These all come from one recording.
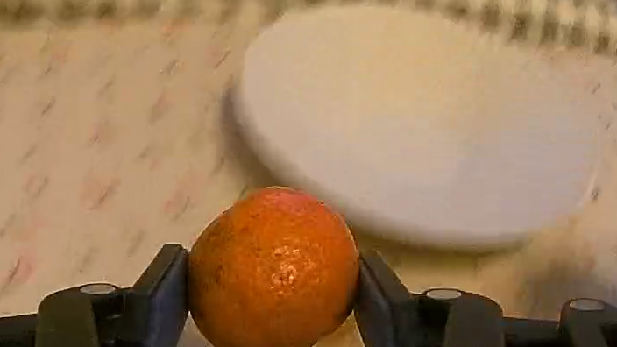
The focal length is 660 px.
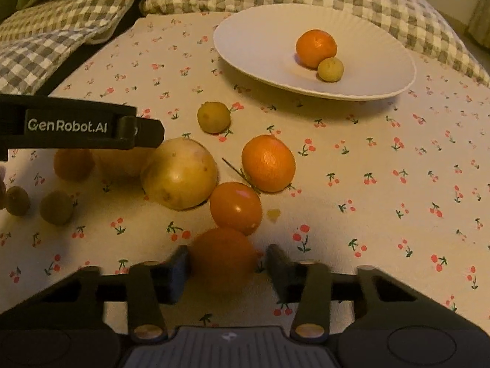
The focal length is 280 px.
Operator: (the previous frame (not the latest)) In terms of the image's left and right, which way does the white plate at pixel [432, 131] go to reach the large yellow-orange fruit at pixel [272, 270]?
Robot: left
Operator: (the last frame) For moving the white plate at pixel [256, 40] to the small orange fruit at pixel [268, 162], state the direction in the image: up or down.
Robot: down
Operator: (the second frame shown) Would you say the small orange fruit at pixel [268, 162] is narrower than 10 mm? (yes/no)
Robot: no
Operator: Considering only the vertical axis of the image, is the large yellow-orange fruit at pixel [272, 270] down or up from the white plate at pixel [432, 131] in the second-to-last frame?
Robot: down
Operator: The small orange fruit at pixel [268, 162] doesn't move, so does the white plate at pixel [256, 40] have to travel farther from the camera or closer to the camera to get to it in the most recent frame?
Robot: closer
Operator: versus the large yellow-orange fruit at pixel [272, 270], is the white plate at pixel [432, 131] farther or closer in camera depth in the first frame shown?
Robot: farther
